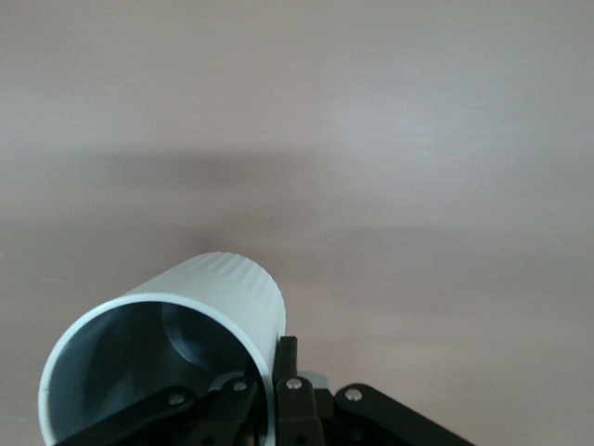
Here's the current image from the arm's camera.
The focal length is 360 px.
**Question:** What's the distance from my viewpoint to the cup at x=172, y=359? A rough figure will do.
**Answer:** 0.19 m.

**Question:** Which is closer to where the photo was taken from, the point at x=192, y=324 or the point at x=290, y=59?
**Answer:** The point at x=192, y=324.

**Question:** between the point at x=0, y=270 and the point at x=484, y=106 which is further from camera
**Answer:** The point at x=0, y=270.

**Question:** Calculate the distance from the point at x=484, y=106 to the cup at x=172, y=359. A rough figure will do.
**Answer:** 0.30 m.

